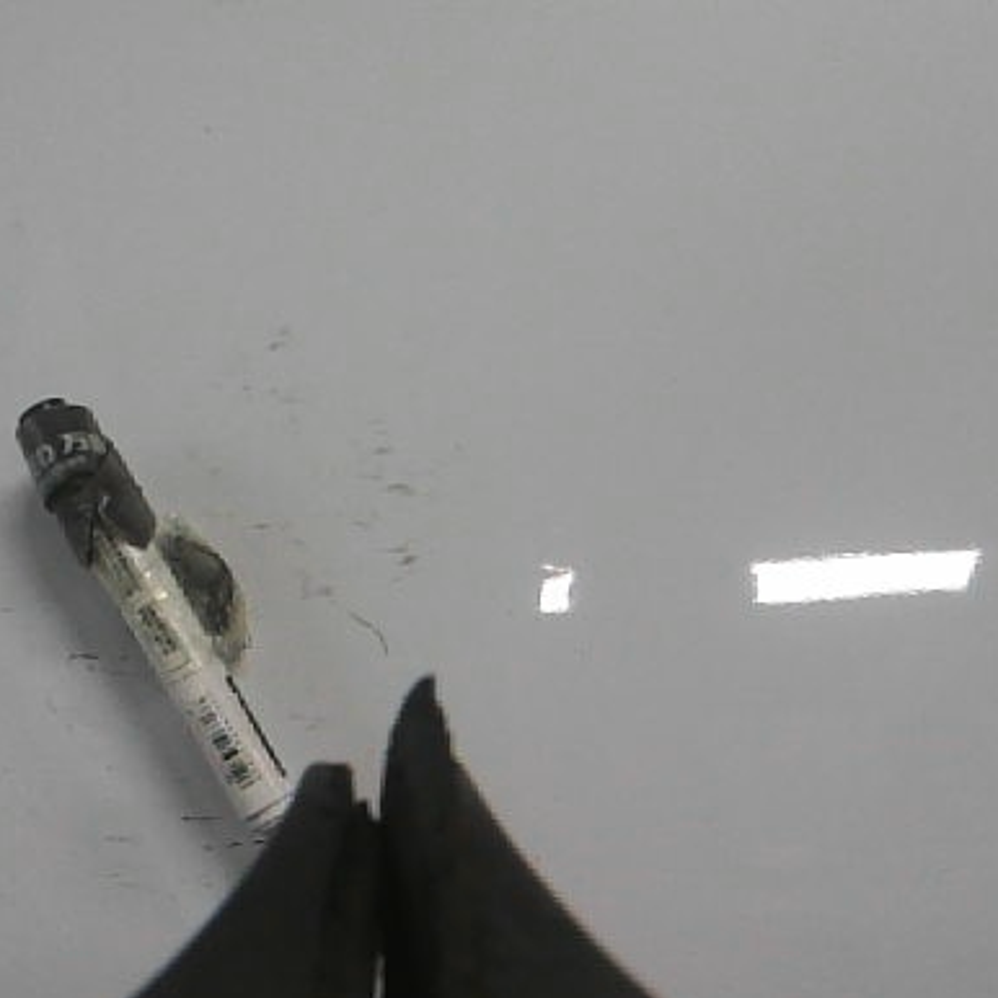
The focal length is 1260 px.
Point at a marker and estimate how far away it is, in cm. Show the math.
Position in the image: (133, 549)
Opposite edges: (49, 399), (286, 775)
Span in pixels = √((286 − 49)² + (775 − 399)²) = 444 px
Physical span ≈ 10.9 cm
Distance = focal length × physical span / span in pixels = 1260 × 10.9 / 444 = 30.9 cm
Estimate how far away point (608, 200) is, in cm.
33.8
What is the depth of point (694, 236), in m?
0.335
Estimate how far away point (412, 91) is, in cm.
34.4
